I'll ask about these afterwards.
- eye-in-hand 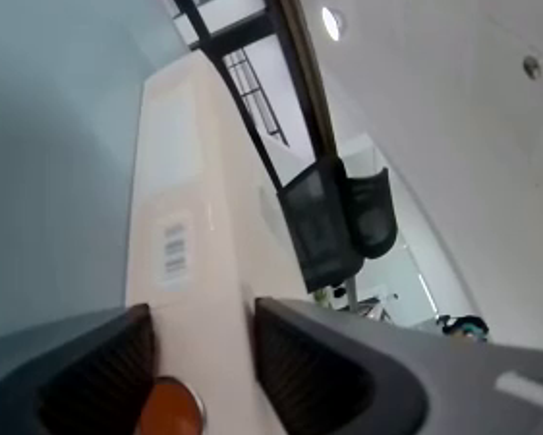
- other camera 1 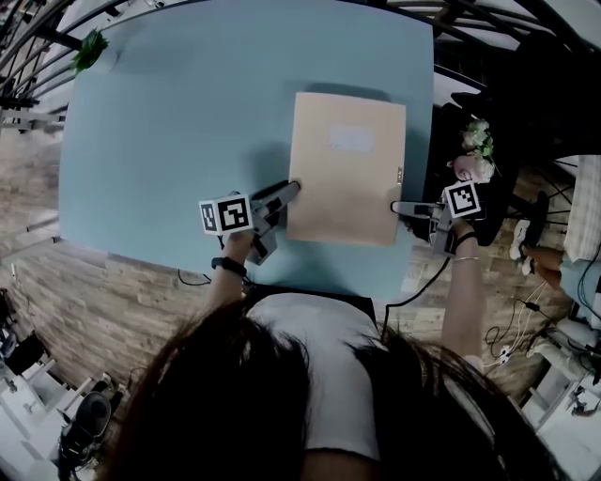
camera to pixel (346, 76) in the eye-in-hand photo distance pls 4.37 meters, roughly.
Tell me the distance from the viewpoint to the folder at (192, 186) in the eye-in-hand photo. 0.13 meters.
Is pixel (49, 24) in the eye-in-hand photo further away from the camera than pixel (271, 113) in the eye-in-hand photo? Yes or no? no
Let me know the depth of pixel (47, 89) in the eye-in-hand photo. 0.10 meters, roughly.
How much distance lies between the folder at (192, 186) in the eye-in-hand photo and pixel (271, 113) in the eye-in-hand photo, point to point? ~4.88 meters
